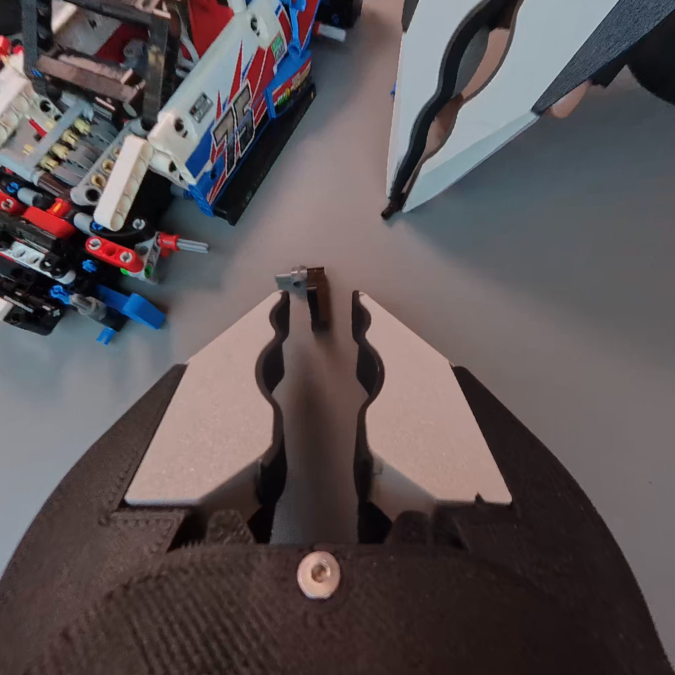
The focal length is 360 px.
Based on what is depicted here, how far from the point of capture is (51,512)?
59mm

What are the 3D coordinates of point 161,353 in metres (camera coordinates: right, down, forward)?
(-0.081, 0.007, 0.162)

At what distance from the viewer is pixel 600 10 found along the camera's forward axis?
110 millimetres

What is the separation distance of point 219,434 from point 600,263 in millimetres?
188

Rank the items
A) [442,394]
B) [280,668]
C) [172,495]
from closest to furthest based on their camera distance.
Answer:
1. [280,668]
2. [172,495]
3. [442,394]

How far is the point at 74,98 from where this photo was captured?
0.16m

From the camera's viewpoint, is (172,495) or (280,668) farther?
(172,495)

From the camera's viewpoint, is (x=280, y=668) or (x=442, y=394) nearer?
(x=280, y=668)

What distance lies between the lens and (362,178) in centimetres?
18.9

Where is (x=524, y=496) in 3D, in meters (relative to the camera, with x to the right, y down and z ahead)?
(0.033, 0.029, 0.067)

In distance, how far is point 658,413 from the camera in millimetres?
155

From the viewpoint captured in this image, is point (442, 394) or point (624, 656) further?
point (442, 394)

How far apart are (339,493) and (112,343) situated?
0.12m

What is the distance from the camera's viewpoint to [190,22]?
0.15 meters

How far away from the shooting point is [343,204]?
0.604ft

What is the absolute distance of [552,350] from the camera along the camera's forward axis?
0.16 metres

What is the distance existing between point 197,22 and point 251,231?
0.10m

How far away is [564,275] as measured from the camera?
17.3 centimetres

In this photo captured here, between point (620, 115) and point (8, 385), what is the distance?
33.7 centimetres

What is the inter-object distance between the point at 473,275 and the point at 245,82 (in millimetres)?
139

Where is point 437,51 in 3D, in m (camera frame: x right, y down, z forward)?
(0.038, -0.110, 0.137)

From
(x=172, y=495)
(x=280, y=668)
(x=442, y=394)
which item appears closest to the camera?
(x=280, y=668)

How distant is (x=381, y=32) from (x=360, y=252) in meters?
0.15
